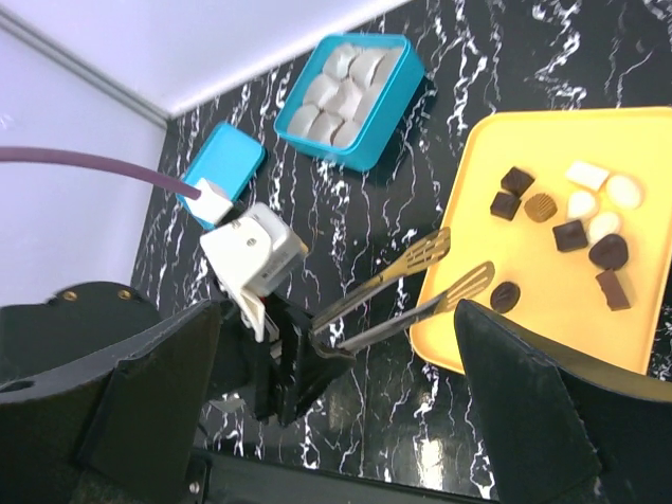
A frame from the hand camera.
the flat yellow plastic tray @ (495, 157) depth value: 49.3 cm
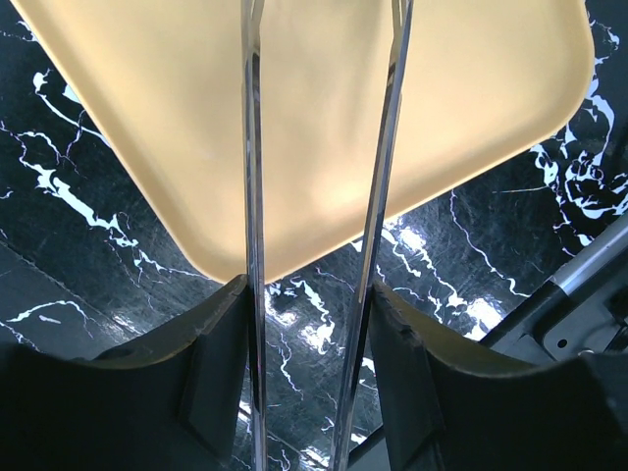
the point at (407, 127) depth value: 19.3 cm
